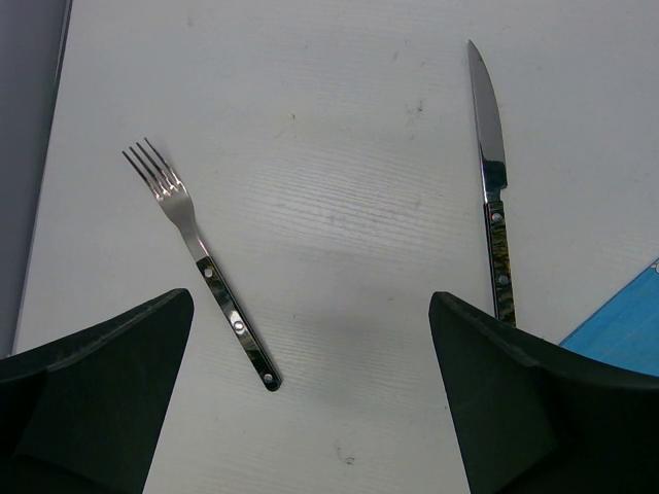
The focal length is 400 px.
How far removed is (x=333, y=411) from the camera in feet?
1.02

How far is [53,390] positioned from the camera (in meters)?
0.07

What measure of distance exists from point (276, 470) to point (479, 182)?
10.69 inches

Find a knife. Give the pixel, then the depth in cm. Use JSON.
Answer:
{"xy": [494, 206], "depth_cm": 29.3}

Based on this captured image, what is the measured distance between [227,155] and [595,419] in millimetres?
297

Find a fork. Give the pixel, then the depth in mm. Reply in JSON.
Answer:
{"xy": [201, 263], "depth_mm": 307}

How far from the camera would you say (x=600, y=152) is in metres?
0.29

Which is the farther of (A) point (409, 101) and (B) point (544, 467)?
(A) point (409, 101)

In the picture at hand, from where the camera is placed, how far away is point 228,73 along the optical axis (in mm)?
312

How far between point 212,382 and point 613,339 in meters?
0.30

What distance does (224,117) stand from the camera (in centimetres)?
31.3

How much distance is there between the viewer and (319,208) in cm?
30.8

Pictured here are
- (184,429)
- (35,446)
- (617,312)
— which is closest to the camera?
(35,446)

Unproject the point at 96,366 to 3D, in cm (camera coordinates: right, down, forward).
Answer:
(-5.1, 2.5, 8.8)

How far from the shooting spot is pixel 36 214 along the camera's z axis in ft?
1.08

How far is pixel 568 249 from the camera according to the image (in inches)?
11.60

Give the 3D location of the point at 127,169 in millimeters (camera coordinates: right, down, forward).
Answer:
(-159, -67, 319)

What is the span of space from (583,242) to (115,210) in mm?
360

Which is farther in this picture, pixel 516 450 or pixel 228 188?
pixel 228 188
